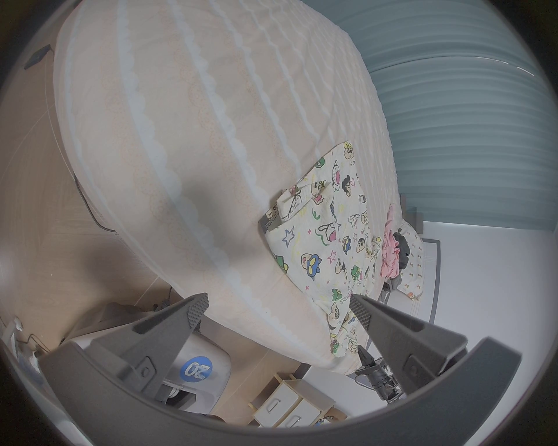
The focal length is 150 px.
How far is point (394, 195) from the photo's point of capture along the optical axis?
92.1 cm

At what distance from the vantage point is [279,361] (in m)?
0.81

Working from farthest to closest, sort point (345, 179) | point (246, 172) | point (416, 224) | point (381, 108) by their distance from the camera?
point (416, 224)
point (381, 108)
point (345, 179)
point (246, 172)

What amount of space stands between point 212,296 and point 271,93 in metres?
0.28

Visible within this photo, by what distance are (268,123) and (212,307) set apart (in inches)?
9.61

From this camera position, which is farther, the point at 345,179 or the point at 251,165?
the point at 345,179

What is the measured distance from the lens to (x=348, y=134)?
1.116ft

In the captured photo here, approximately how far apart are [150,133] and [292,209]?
161 millimetres

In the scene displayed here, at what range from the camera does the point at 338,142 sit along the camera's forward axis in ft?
0.98

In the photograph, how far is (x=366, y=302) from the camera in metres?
0.07

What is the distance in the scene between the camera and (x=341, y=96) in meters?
0.33

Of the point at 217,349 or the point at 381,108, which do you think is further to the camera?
the point at 381,108

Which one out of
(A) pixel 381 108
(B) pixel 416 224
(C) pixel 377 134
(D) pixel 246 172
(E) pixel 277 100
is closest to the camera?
(D) pixel 246 172

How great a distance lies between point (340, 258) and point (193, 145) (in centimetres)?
31.1

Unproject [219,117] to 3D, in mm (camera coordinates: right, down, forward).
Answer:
(-62, -111, 132)

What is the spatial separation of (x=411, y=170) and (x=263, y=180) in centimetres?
173.0

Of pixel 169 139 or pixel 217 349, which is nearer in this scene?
pixel 169 139

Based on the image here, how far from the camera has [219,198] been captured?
0.469 ft

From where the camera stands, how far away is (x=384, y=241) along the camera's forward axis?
2.284 feet

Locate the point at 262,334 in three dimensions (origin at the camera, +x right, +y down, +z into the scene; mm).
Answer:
(-26, 181, 209)

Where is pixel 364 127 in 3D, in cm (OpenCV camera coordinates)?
(31.6, -34.9, 44.7)

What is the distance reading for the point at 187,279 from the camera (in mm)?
136

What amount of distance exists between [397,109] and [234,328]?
1.69m
